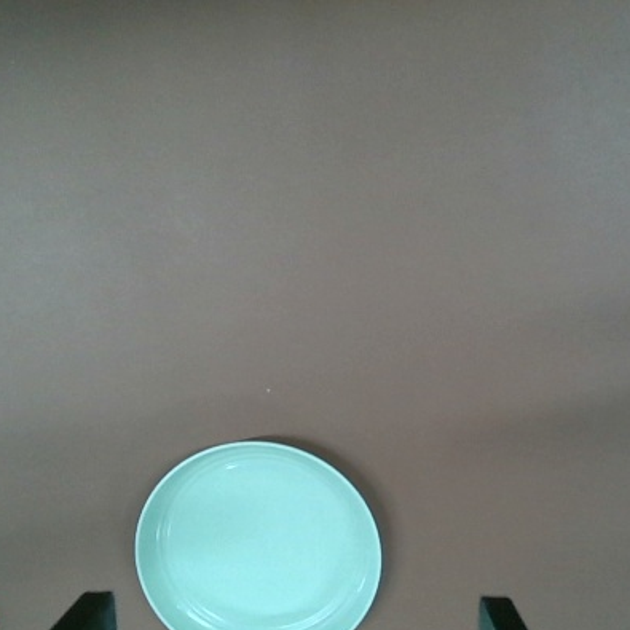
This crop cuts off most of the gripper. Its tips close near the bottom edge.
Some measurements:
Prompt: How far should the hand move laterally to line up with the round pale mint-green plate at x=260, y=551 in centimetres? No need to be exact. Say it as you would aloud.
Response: left by five centimetres

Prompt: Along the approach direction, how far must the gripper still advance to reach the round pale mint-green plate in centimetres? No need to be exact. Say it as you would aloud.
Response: thirty-four centimetres

